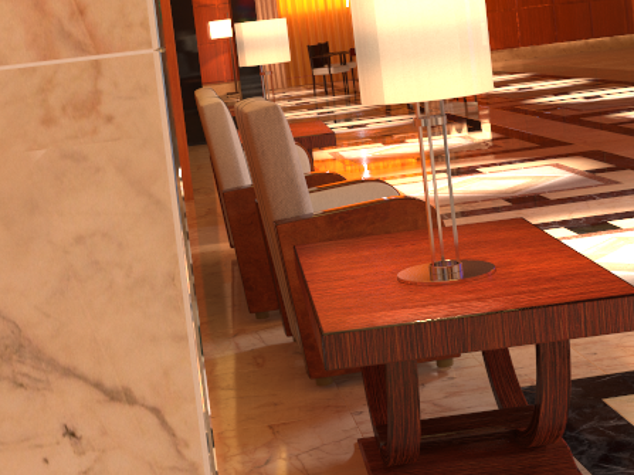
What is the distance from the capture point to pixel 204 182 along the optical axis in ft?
34.6

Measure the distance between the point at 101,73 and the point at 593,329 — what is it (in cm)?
159

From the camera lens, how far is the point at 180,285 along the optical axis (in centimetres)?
159

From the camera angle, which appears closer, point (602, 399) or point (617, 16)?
point (602, 399)

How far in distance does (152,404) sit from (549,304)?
139 centimetres

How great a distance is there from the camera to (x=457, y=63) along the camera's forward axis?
2.99 metres

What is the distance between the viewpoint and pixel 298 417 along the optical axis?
13.0 ft

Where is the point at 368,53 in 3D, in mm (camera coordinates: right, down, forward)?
(125, -450, 3044)

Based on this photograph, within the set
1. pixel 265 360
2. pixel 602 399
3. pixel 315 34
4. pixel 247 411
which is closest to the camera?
pixel 602 399

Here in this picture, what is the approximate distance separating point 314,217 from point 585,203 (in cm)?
356

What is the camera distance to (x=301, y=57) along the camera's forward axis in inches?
1010

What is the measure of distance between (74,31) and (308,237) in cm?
263

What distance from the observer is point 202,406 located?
163cm

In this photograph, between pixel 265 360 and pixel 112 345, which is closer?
pixel 112 345

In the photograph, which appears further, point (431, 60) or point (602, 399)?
point (602, 399)

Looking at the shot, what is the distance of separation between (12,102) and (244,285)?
3726mm

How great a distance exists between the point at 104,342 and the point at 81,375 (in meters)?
0.05

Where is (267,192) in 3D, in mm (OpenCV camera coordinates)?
(-166, -153, 4197)

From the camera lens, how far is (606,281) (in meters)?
2.95

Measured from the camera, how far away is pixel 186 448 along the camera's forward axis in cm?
163

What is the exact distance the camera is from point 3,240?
1559 millimetres

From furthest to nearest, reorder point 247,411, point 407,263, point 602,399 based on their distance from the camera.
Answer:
point 247,411 > point 602,399 > point 407,263

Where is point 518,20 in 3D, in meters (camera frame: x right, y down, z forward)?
(4.25, -4.57, 26.21)
